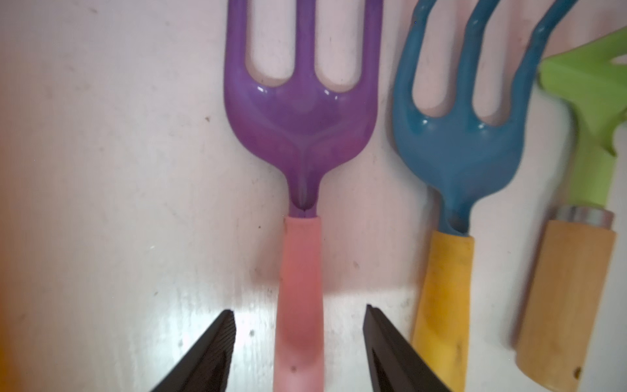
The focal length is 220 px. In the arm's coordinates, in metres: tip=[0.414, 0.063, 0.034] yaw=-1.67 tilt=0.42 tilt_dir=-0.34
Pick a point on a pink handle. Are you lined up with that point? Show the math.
Pink handle: pixel (301, 287)
Where the gripper would land: (305, 321)
Offset right in the image ≈ -0.001 m
Offset up in the image ≈ 0.015 m
Image right, in the arm's axes = (cos(yaw), sin(yaw)) = (cos(-1.67), sin(-1.67)) = (-0.099, -0.995)
Image up, in the arm's axes = (-sin(yaw), cos(yaw)) = (0.995, -0.099)
Move = offset right × image right + offset up × image up = -0.001 × (-0.099, -0.995) + 0.015 × (0.995, -0.099) = (0.015, 0.000) m
Target = tip + move = (0.414, 0.063) + (0.015, 0.000) = (0.429, 0.063) m
Distance to move = √(0.015² + 0.000²) = 0.015 m
Lined up (within 0.02 m)? 0.015 < 0.02, so yes
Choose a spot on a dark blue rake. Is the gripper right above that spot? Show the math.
Dark blue rake: pixel (454, 146)
Where the gripper would land: (305, 321)
Offset right in the image ≈ 0.077 m
Offset up in the image ≈ 0.074 m
Image right, in the arm's axes = (cos(yaw), sin(yaw)) = (cos(-1.67), sin(-1.67)) = (-0.099, -0.995)
Image up, in the arm's axes = (-sin(yaw), cos(yaw)) = (0.995, -0.099)
Move = offset right × image right + offset up × image up = 0.077 × (-0.099, -0.995) + 0.074 × (0.995, -0.099) = (0.066, -0.084) m
Target = tip + move = (0.414, 0.063) + (0.066, -0.084) = (0.480, -0.021) m
Distance to move = √(0.066² + (-0.084)²) = 0.107 m
Lined up (within 0.02 m)? 0.107 ≥ 0.02, so no
